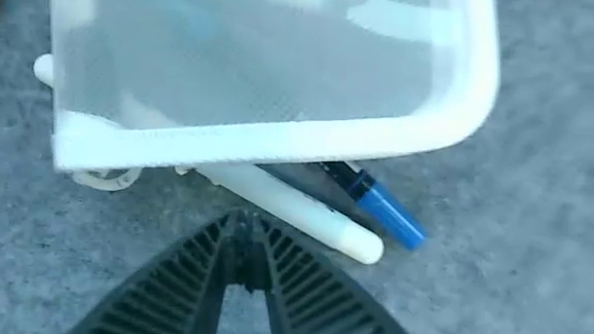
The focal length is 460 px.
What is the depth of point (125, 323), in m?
0.086
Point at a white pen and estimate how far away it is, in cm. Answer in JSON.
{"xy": [286, 203], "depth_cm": 16.2}
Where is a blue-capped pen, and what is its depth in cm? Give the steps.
Pixel: (380, 206)
Edge pixels: (363, 212), (384, 189)
Apparent span = sqrt((384 - 363)**2 + (212 - 189)**2) = 31 px
Actual span ~ 1.1 cm
Depth = focal length * actual span / apparent span = 460 * 1.1 / 31 = 16.3 cm
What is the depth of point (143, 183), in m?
0.173
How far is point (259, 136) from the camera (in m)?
0.126
